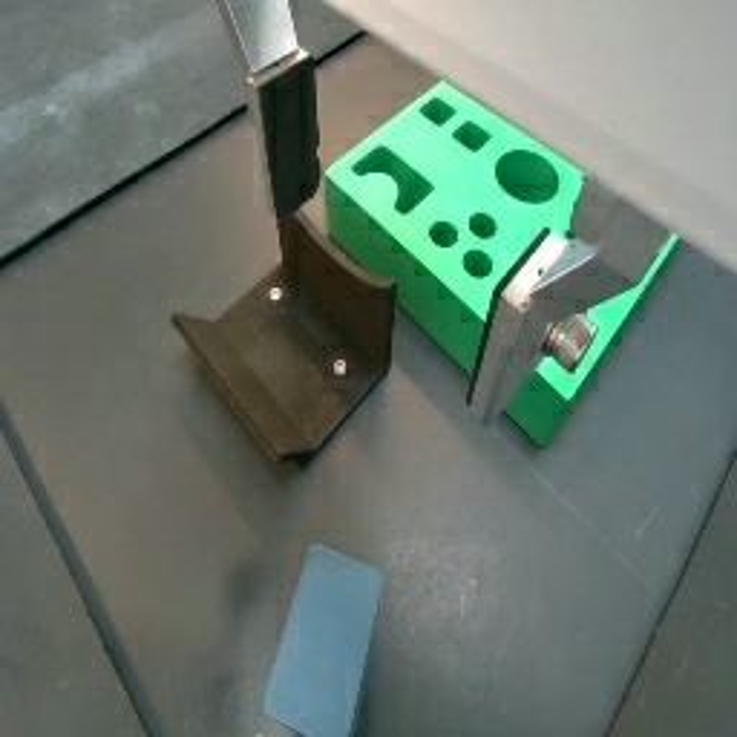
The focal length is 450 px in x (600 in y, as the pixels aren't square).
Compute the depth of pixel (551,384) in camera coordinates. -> 11.1 inches
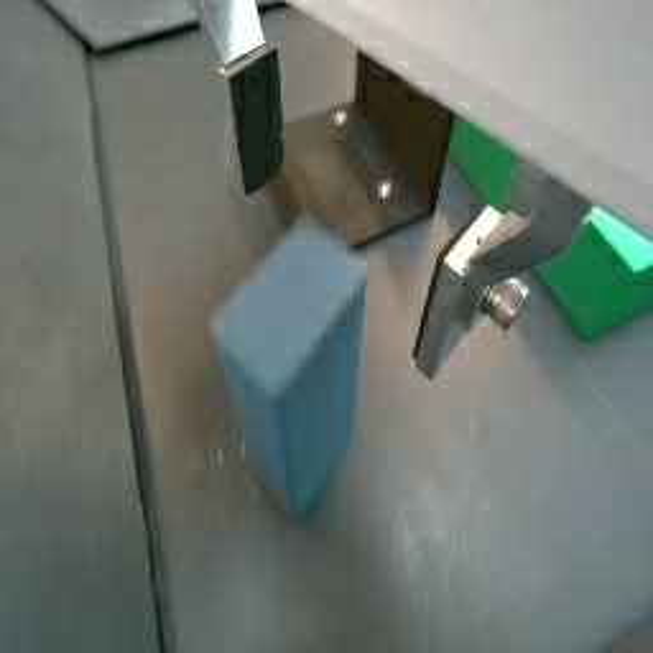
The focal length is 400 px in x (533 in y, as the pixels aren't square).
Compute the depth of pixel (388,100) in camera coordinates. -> 11.7 inches
